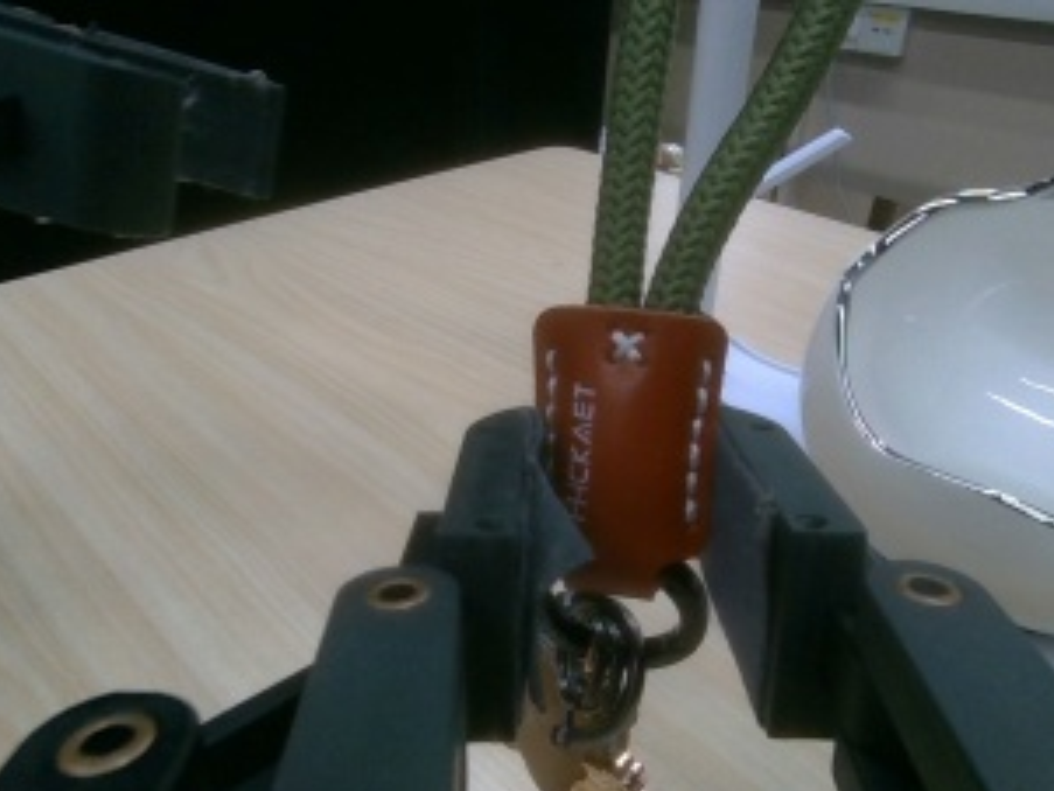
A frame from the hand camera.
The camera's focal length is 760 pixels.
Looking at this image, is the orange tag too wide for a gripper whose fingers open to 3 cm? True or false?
false

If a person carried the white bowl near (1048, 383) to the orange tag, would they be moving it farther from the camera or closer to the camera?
closer

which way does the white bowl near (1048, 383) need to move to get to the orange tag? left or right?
left

